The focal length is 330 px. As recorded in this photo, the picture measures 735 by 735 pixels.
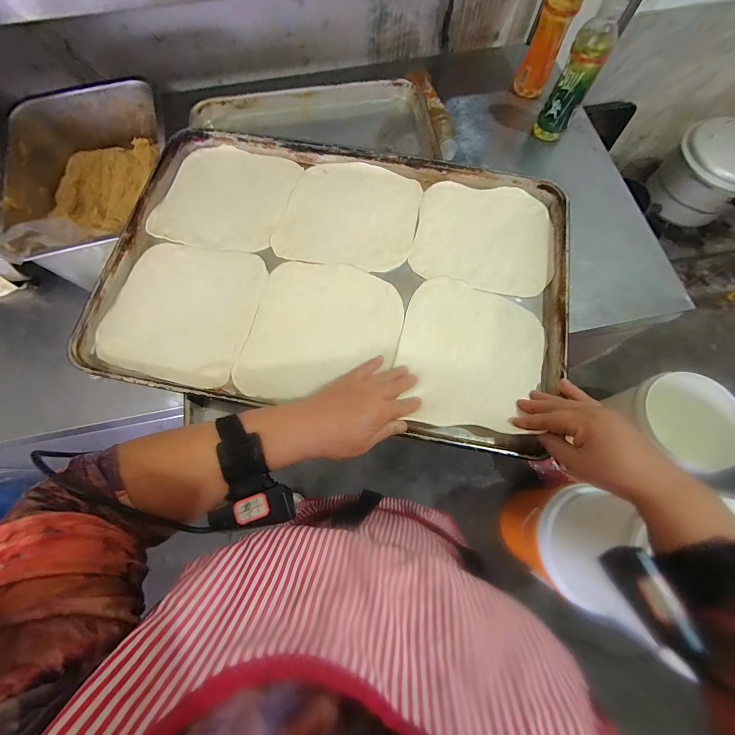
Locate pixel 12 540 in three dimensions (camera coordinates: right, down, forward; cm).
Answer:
(-23.2, 11.3, 21.4)

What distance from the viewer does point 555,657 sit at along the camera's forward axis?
227 mm

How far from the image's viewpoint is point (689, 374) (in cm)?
99.5

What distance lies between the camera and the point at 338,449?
0.31 m

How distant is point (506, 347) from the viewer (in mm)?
420

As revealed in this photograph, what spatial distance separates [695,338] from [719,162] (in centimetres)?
80.5

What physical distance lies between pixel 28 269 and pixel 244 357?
0.53 metres

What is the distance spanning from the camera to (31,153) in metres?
0.57

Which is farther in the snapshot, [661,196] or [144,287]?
[661,196]

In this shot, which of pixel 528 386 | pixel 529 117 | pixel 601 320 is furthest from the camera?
pixel 529 117

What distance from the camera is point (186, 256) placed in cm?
46.0

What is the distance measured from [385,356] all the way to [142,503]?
28.3cm

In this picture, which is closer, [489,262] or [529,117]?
[489,262]

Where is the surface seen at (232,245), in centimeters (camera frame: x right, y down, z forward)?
(-19.4, -17.5, 47.0)

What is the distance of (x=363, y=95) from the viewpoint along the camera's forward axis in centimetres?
60.5

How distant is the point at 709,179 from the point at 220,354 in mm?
1480

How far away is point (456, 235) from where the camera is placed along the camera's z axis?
1.564ft

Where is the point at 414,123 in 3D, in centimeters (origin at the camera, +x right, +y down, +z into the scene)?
(8.6, -44.8, 60.3)

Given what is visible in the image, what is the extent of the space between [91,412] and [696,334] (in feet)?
7.47

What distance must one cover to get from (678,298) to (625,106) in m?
0.82

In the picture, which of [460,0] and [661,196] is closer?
[460,0]

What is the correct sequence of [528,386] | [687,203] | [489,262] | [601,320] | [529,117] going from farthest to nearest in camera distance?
[687,203] → [529,117] → [601,320] → [489,262] → [528,386]

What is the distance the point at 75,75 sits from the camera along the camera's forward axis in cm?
74.4
